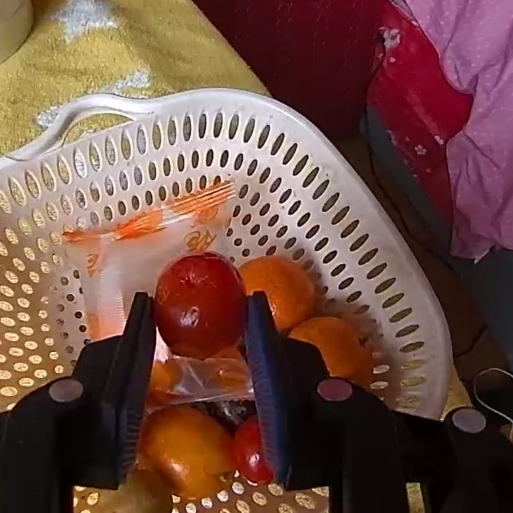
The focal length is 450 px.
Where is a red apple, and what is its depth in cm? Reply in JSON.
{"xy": [199, 308], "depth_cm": 11.2}
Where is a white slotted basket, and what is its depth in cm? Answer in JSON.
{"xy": [1, 265], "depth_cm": 17.3}
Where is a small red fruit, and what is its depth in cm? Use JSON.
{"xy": [252, 453], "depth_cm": 13.6}
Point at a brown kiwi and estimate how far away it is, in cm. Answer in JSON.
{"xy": [139, 504], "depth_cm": 12.3}
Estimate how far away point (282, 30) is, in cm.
91.8
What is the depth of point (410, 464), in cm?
6.4
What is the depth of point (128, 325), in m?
0.106
